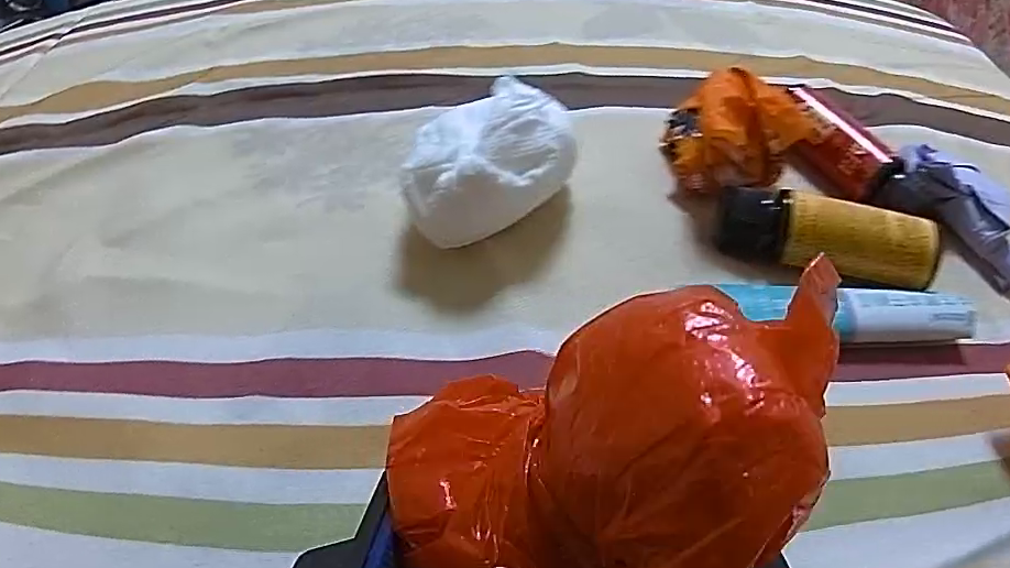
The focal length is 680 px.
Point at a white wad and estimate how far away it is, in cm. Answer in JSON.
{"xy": [490, 162], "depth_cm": 17.4}
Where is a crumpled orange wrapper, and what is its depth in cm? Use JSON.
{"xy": [721, 132], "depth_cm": 18.6}
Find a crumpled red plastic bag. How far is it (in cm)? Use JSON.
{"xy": [616, 473], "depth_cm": 7.4}
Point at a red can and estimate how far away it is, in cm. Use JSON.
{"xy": [836, 138], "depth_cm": 22.0}
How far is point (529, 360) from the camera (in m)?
0.171
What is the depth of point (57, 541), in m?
0.127
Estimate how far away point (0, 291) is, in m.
0.180
